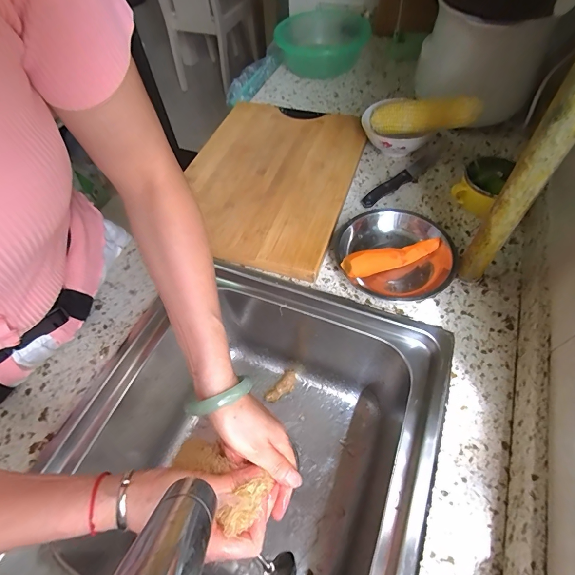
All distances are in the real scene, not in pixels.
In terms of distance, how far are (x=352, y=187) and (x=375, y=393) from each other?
354mm

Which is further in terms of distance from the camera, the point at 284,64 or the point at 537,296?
the point at 284,64

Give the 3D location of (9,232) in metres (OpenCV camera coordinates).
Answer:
(-0.194, -0.038, 0.244)

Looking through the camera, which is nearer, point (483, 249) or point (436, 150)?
point (483, 249)

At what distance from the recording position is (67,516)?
25.9 centimetres

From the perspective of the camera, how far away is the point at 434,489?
0.36 meters

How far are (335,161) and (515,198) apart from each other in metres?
0.32

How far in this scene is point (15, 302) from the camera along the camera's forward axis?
290mm

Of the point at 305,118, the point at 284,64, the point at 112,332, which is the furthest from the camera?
the point at 284,64

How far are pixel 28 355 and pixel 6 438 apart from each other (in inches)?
4.38

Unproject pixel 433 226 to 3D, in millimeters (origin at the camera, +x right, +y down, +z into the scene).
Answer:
(216, -90, 516)

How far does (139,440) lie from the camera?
0.52m

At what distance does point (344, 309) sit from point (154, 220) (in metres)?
0.27

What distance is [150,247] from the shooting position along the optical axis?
34.4cm

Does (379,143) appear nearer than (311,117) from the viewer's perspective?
Yes

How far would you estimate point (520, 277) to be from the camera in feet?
1.60

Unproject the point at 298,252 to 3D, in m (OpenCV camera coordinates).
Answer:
(0.016, -0.050, 0.504)

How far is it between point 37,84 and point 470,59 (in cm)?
63.5

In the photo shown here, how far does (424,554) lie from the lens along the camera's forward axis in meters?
0.33

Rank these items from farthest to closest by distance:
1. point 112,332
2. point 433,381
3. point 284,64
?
point 284,64
point 112,332
point 433,381

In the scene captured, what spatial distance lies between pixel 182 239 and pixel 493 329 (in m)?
0.40

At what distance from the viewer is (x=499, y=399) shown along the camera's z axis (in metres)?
0.40

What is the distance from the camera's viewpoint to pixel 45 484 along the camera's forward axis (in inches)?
10.64
